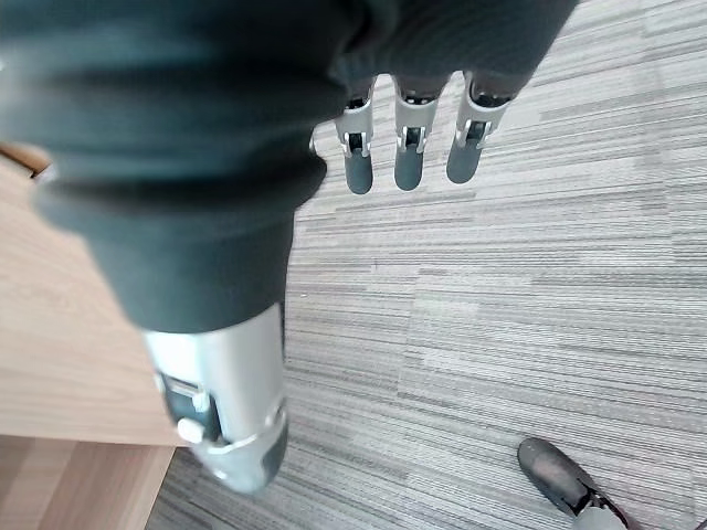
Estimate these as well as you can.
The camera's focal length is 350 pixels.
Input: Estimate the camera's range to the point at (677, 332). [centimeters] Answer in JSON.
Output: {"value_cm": 51.5}
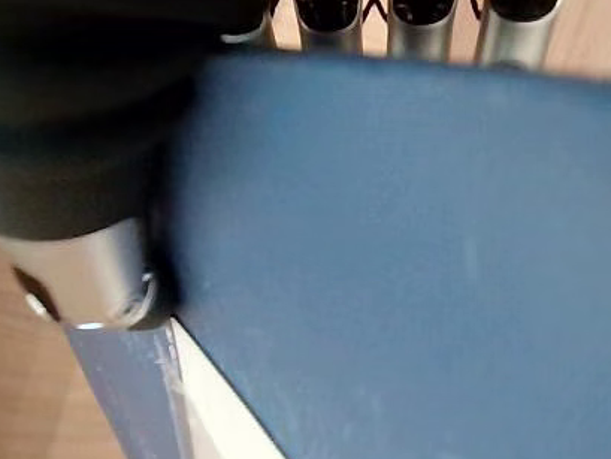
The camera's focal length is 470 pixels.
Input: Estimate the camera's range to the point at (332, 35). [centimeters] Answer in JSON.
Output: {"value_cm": 11.8}
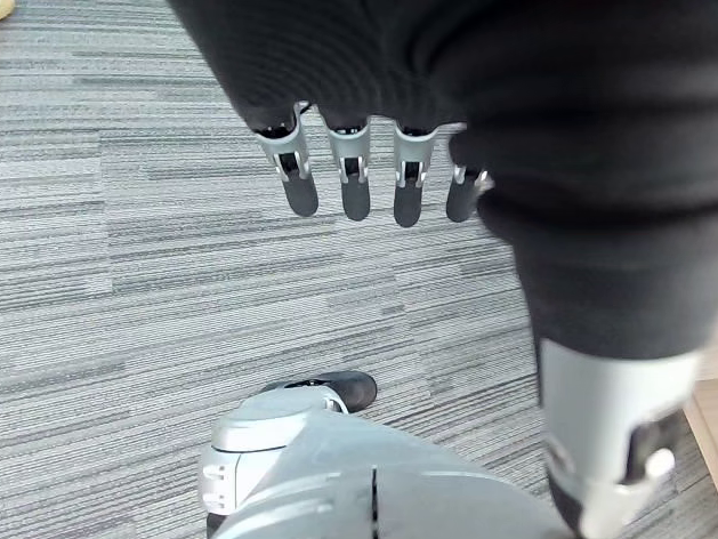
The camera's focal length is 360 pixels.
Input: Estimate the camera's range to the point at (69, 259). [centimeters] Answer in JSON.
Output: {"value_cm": 51.9}
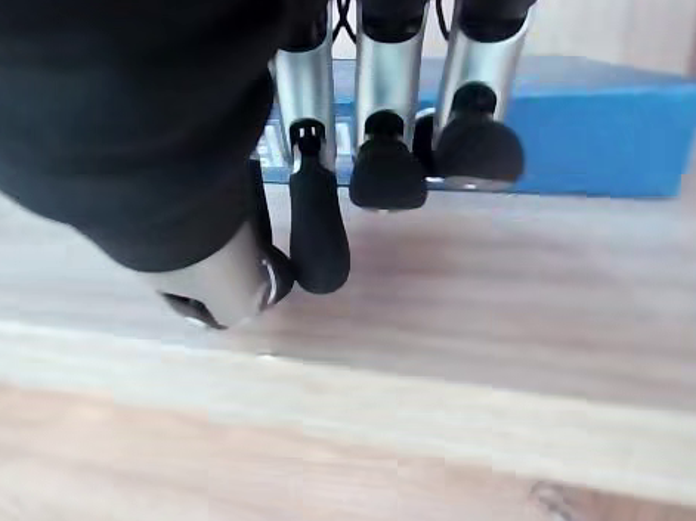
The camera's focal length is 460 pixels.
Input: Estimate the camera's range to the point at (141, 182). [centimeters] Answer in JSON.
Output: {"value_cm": 6.1}
